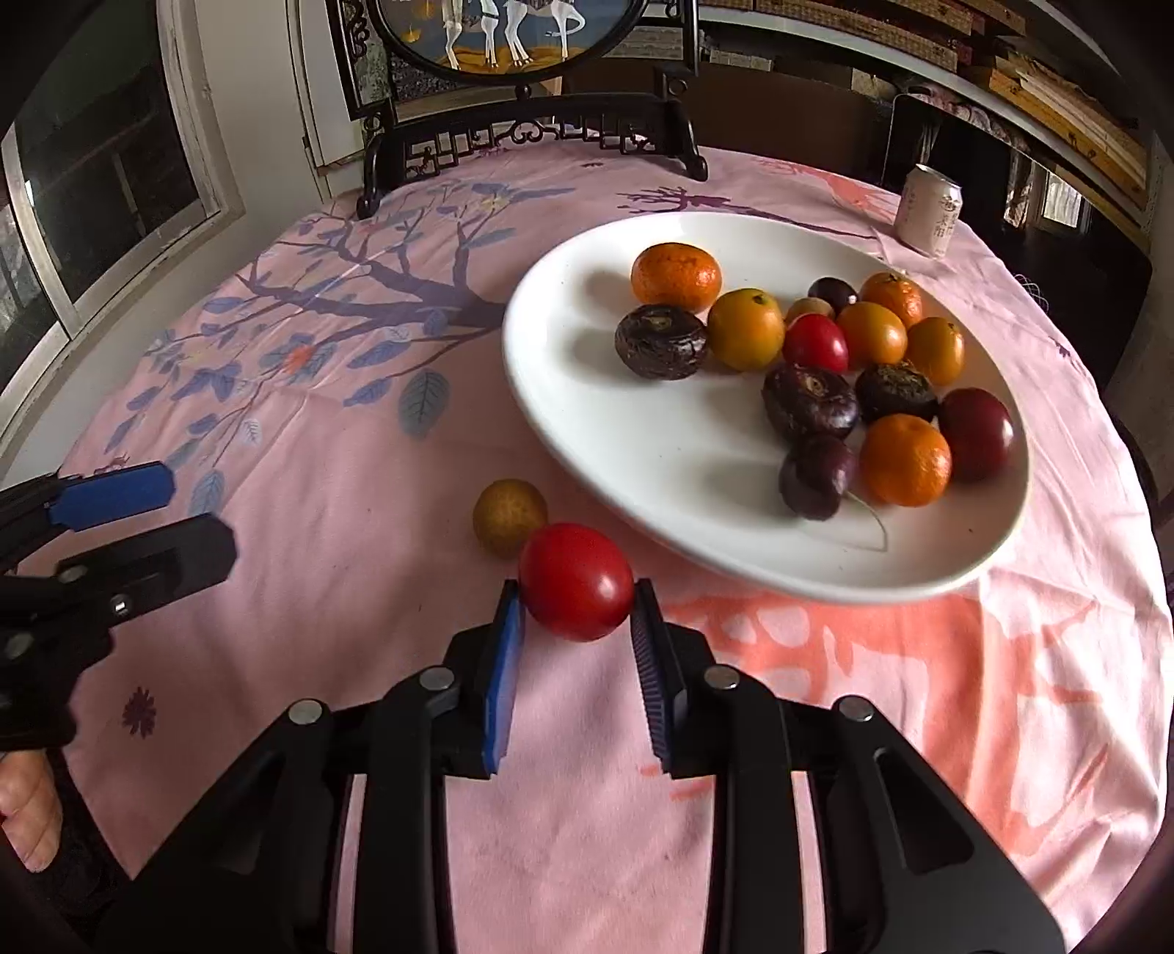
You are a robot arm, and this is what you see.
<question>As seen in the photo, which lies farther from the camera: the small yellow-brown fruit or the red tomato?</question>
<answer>In this photo, of the small yellow-brown fruit and the red tomato, the more distant one is the small yellow-brown fruit.</answer>
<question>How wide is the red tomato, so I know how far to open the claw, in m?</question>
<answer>Side to side, the width of the red tomato is about 0.030 metres.</answer>
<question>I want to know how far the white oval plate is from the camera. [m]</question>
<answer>Seen from the camera, the white oval plate lies at a depth of 0.164 metres.</answer>
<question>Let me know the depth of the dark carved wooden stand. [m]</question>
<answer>From the lens, the dark carved wooden stand is about 0.411 metres away.</answer>
